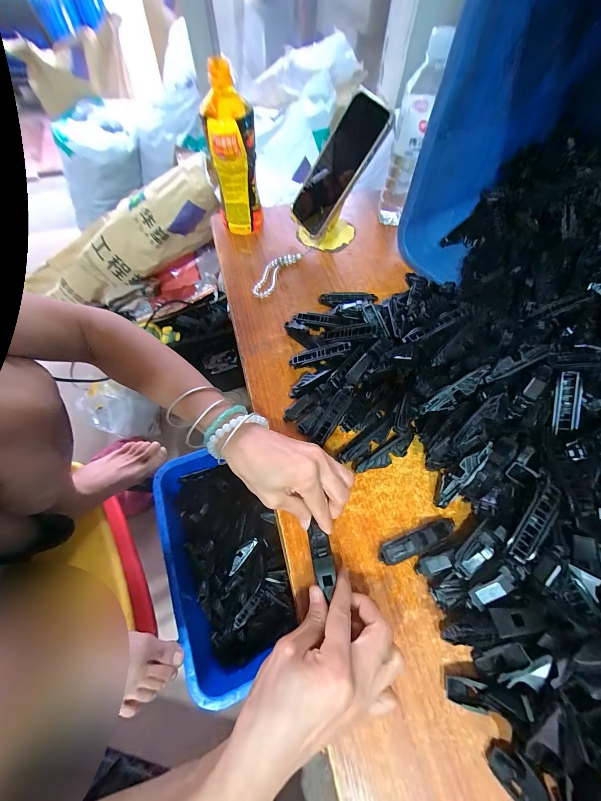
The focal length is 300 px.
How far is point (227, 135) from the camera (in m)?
0.398
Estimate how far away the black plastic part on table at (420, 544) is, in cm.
28.1
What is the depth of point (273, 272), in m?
0.449
